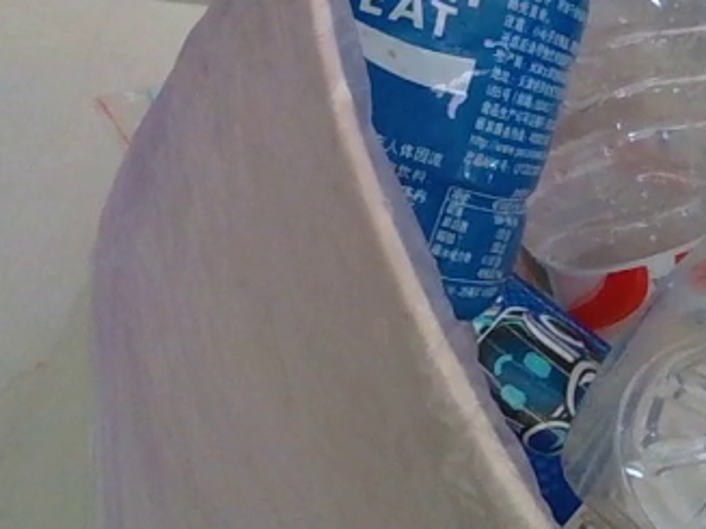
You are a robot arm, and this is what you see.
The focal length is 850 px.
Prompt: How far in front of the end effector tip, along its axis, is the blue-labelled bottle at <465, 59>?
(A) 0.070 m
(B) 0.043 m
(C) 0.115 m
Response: (A)

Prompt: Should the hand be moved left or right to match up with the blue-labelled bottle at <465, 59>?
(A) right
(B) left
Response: (A)

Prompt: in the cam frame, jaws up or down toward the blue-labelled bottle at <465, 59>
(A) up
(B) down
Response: (A)

